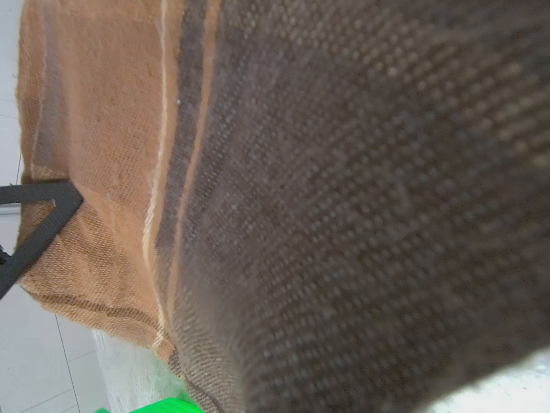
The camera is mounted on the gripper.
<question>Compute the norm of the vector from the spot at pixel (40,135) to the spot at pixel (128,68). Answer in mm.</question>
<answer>roughly 117 millimeters</answer>
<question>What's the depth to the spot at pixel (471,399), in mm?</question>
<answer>roughly 151 millimeters</answer>
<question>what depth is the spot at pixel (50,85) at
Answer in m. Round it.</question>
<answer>roughly 0.16 meters</answer>
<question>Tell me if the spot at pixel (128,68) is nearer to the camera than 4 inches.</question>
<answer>no</answer>
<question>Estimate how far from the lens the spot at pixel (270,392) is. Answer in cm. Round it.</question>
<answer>roughly 7 centimeters</answer>
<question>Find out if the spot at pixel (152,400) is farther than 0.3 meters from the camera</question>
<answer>yes</answer>
